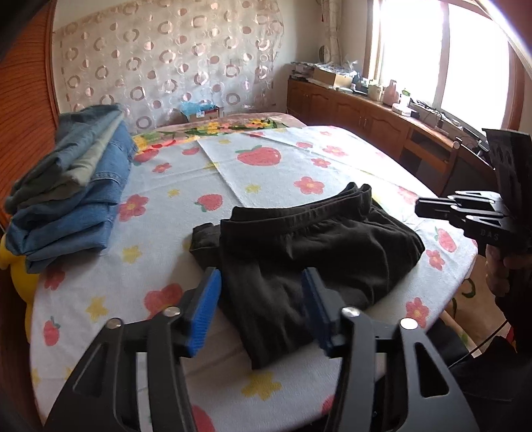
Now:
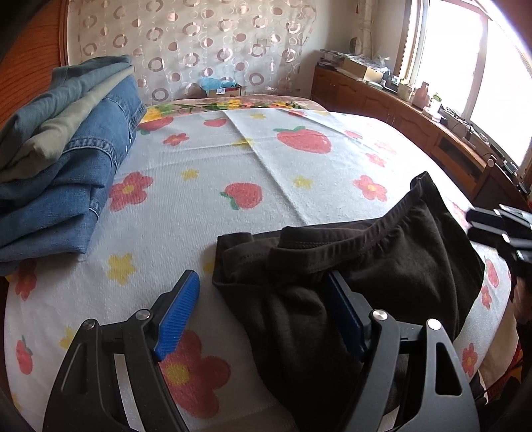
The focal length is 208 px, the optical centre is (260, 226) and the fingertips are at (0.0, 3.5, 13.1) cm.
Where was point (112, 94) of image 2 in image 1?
[113, 138]
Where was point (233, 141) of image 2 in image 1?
[204, 165]
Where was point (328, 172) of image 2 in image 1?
[274, 179]
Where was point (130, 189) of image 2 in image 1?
[132, 206]
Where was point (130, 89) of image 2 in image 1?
[124, 132]
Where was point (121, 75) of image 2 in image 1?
[117, 122]
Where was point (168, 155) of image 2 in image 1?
[157, 180]
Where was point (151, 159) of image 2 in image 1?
[145, 184]
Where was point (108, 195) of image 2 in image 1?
[117, 211]
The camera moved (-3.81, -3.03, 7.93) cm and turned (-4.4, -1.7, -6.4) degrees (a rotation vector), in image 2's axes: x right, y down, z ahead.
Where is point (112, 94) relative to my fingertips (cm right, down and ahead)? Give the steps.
Same point in image 1: (113, 138)
Lens distortion: too large to triangulate
Estimated depth ≈ 13.8 cm
Right of the camera ≈ -15.2 cm
Down from the camera ≈ -13.5 cm
Offset = (right, down, depth) - fingertips = (-15.2, -13.5, 13.8) - (0.0, 3.5, 13.1) = (-15.2, -17.0, 0.7) cm
Between the fingers? no
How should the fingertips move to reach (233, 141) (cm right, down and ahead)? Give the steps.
Same point in image 1: (204, 165)
Lens distortion: too large to triangulate
Estimated depth ≈ 24.7 cm
Right of the camera ≈ -3.5 cm
Down from the camera ≈ -10.8 cm
Offset = (right, down, depth) - fingertips = (-3.5, -10.8, 24.7) - (0.0, 3.5, 13.1) = (-3.5, -14.3, 11.6) cm
Between the fingers? no
